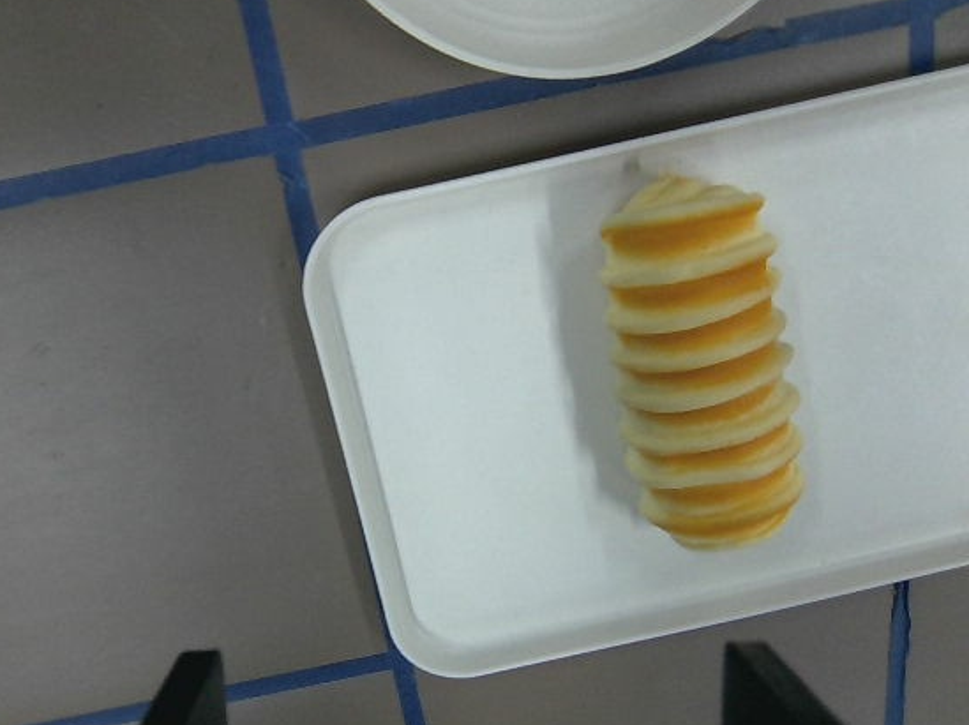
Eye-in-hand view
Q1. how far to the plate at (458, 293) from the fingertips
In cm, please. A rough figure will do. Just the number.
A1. 18

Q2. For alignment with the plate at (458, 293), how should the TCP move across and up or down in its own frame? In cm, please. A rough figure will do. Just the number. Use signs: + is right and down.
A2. 1, -7

